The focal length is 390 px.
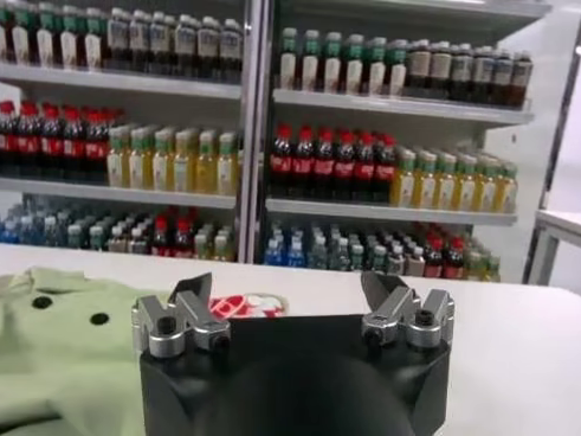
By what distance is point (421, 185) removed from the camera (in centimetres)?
132.6

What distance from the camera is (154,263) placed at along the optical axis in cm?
50.0

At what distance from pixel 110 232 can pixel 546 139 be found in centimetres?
152.0

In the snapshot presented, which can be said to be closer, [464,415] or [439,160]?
[464,415]

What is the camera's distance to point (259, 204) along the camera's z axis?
1.24 metres

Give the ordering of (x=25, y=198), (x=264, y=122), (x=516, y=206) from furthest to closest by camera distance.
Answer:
1. (x=25, y=198)
2. (x=516, y=206)
3. (x=264, y=122)

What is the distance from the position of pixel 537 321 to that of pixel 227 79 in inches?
44.94

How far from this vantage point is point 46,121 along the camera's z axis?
1.28m

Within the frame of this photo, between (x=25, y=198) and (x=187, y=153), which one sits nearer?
(x=187, y=153)

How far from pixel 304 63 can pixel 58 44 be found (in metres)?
0.79

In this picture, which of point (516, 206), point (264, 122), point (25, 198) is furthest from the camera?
point (25, 198)

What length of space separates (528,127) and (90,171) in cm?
151.7

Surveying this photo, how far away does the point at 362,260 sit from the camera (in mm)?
1393

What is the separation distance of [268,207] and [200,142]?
0.31m

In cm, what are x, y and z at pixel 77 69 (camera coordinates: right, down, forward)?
(-68.2, -47.5, 126.5)

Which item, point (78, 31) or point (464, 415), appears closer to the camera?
point (464, 415)

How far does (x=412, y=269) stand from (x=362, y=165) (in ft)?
1.32

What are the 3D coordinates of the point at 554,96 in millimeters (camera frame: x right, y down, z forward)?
(847, -389, 1240)

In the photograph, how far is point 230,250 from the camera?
1367mm

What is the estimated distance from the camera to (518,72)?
4.246 ft

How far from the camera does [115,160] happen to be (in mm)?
1287

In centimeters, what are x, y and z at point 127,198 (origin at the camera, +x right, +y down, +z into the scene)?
(-53.1, -6.3, 128.4)

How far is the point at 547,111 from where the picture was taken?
1275 mm
